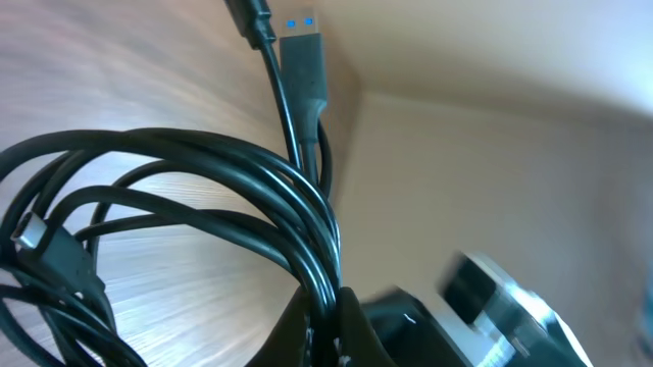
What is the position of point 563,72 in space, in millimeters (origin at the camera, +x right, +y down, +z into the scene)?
(448, -212, 620)

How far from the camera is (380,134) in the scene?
986 mm

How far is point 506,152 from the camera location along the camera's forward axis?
0.88m

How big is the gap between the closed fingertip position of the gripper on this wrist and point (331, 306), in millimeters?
12

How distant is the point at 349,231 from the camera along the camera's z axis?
38.76 inches

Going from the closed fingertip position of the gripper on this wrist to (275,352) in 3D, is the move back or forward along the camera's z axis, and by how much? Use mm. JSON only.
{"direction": "back", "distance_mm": 37}

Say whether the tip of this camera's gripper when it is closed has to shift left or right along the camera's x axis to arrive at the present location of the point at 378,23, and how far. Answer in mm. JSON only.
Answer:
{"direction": "right", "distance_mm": 95}

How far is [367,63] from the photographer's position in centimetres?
79.7

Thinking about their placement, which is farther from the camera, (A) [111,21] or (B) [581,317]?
(B) [581,317]

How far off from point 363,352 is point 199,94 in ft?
1.16

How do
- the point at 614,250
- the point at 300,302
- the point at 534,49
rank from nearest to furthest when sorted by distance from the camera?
the point at 300,302
the point at 534,49
the point at 614,250

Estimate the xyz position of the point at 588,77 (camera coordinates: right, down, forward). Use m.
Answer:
(0.493, -0.201, 0.618)

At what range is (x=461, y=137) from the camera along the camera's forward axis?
91.8 cm

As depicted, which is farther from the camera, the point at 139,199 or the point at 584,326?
the point at 584,326

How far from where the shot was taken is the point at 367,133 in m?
1.00

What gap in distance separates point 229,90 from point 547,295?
0.89m

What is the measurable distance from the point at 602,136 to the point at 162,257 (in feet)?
3.31

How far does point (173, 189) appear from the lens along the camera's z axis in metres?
0.35

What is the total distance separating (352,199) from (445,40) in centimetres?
51.4

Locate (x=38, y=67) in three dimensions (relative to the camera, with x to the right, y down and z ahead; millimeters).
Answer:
(-190, -77, 215)

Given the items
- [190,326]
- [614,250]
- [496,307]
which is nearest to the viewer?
[496,307]

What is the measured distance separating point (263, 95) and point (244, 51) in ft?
0.25

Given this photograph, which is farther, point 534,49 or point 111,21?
point 534,49

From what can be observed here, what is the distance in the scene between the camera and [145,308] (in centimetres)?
35.5

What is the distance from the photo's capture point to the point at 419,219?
0.93 metres

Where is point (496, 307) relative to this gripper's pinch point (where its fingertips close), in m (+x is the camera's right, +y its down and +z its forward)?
(0.113, 0.048, 0.122)

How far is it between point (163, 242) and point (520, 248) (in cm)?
84.7
